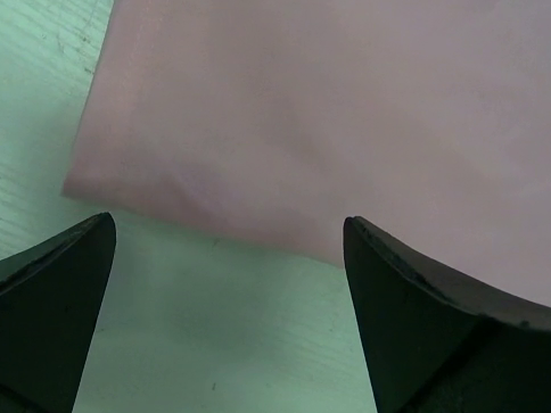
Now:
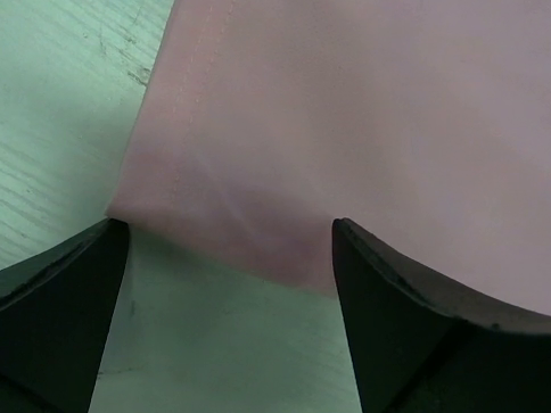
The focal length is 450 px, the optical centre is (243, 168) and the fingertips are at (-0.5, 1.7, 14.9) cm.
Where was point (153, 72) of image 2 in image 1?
[99, 60]
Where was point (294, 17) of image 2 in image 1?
[223, 9]
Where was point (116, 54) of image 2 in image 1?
[73, 52]
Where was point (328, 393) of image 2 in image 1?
[296, 345]
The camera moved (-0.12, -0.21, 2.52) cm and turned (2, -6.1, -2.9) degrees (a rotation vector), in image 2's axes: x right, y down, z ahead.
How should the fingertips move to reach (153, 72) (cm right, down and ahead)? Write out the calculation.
Match in image 1: (99, 60)
Lens distortion: small
With the camera's turn undone = (99, 60) rotated by (-2, 6.1, 2.9) degrees = (156, 73)
Parallax in x = 156 - 153 = 3 px, too small to triangulate
Depth ~ 14.9 cm
Right of the camera = (x - centre x) * depth / focal length = (153 - 243) * 14.9 / 450 = -3.0 cm
Down from the camera = (y - centre y) * depth / focal length = (72 - 168) * 14.9 / 450 = -3.2 cm
Offset = (right, down, depth) - fingertips = (-3.0, -3.2, 14.9) - (-0.5, 1.7, 14.9) = (-2.5, -4.9, 0.0) cm
Between the fingers? no
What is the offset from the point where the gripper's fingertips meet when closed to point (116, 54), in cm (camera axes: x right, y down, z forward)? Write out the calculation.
Match in image 1: (73, 52)
Lens distortion: small
With the camera's turn undone = (73, 52) rotated by (-2, 6.1, 2.9) degrees = (132, 65)
Parallax in x = 132 - 116 = 16 px
Pixels from centre = 132 - 243 = -111 px
Depth = (focal length * move right - pixels from centre * move ahead) / parallax = (450 * (-0.12) - (-111) * 2.52) / 16 = (-54 - (-279.72)) / 16 = 225.72 / 16 = 14.1 cm
Right of the camera = (x - centre x) * depth / focal length = (116 - 243) * 14.1 / 450 = -4.0 cm
Down from the camera = (y - centre y) * depth / focal length = (54 - 168) * 14.1 / 450 = -3.6 cm
Offset = (right, down, depth) - fingertips = (-4.0, -3.6, 14.1) - (-0.5, 1.7, 14.9) = (-3.5, -5.3, -0.8) cm
Between the fingers? no
